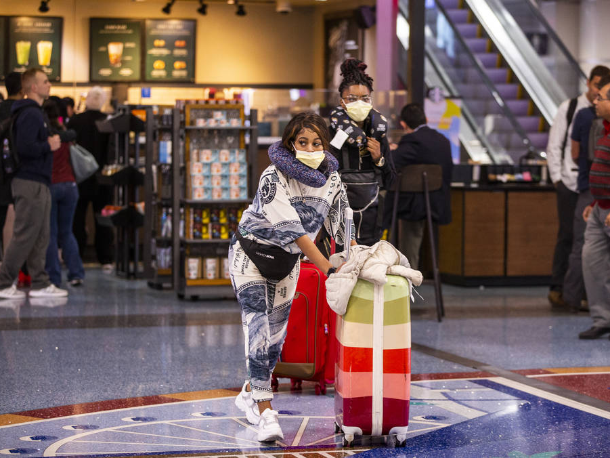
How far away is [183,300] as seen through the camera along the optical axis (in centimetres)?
1609

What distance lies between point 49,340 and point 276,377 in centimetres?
317

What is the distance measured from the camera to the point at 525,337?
500 inches

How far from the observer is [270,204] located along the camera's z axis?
7.32 meters

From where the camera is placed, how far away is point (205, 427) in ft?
26.0

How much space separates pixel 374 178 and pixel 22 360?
7.38 feet

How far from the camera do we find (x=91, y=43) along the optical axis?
23.9 m

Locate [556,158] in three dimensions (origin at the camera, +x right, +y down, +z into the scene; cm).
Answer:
(196, -55, 1488)

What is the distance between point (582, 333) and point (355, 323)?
5.62m

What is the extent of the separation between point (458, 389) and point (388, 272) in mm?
2200

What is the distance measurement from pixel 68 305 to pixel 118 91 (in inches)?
425

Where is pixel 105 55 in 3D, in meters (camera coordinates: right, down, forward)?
(-2.58, -2.24, 24.79)

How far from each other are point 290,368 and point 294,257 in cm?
150

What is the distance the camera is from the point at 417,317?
14345mm

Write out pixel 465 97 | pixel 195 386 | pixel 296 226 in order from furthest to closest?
pixel 465 97
pixel 195 386
pixel 296 226

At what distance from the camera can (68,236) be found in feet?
55.9

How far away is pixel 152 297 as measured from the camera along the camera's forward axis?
16301 mm

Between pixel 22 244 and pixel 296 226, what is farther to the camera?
pixel 22 244

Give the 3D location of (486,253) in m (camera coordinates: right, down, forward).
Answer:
(1.69, 0.23, 17.84)

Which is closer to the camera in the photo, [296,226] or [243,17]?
[296,226]

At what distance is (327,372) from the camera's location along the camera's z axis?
9.21 metres

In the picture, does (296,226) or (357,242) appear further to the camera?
(357,242)

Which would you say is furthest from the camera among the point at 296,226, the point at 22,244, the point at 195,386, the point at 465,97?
the point at 465,97
